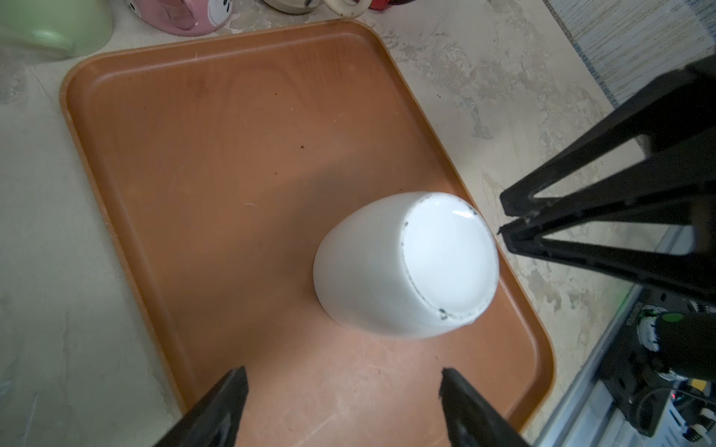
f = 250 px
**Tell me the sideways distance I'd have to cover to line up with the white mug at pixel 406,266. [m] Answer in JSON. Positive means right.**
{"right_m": 0.026}

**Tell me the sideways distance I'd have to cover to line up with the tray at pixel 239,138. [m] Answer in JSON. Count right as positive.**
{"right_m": -0.080}

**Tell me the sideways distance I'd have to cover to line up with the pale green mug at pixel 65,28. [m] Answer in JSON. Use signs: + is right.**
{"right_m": -0.177}

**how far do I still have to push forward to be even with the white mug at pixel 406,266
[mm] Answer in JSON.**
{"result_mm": 20}

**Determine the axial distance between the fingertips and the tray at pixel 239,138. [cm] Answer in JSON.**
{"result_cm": 14.5}

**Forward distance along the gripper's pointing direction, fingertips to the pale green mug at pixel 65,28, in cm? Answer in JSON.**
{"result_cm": 13.5}

